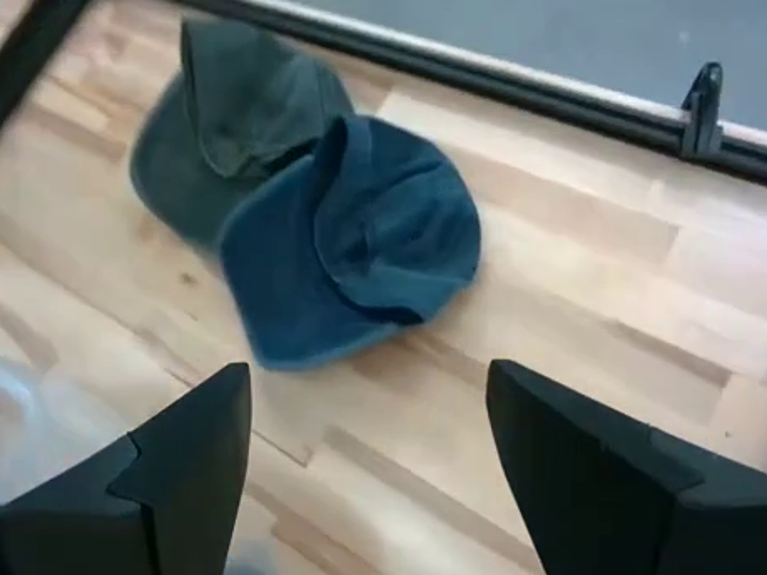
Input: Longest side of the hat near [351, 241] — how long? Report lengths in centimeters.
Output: Looks like 22.4 cm.
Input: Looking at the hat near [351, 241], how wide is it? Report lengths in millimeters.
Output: Maybe 157 mm.
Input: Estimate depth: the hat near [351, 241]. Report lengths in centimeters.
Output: Roughly 47.8 cm.
